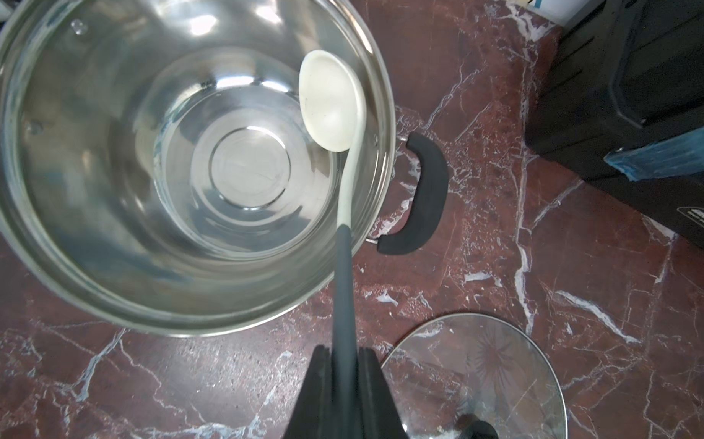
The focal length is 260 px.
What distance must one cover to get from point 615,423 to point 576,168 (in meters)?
0.29

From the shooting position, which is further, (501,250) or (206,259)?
(501,250)

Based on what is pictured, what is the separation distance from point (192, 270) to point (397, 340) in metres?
0.22

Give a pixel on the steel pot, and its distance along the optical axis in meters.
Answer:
(107,188), 0.213 meters

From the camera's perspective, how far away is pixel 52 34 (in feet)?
0.57

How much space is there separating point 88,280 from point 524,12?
53.0 cm

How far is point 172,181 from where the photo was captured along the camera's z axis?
26.9 centimetres

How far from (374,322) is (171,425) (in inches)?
8.94

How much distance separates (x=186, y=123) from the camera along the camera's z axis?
0.27m

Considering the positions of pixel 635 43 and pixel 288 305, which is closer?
pixel 288 305

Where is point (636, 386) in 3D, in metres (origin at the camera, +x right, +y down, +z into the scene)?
(0.357, 0.195, 0.332)

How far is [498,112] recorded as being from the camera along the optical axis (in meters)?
0.33

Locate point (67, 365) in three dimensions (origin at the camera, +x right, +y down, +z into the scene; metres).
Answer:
(-0.280, 0.134, 0.251)

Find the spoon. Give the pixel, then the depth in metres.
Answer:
[328,99], 0.214 metres

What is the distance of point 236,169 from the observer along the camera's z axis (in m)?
0.28

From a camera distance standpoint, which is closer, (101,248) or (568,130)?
(101,248)

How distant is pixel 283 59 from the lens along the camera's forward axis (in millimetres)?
255

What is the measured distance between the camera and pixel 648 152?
23.4 cm

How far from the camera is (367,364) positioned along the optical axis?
83 millimetres
